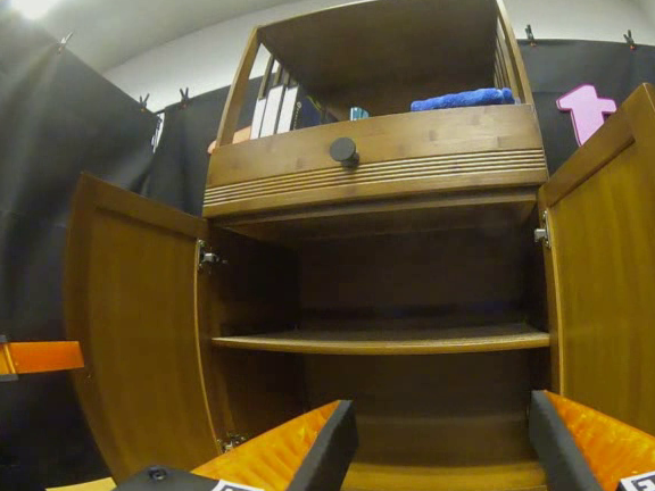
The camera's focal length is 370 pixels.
1. Could you estimate how far the wooden shoe cabinet at (384, 283) is from the camera?
88.7 centimetres
2. Find the distance between point (146, 254) and the camera.
50.5 centimetres
3. Who's closer to the camera, point (632, 460) or point (272, 1)?
Point (632, 460)
4. At what distance from the camera does point (469, 376) appear?
75.9 centimetres
5. What's the camera depth reading for point (636, 225)?
20.4 centimetres
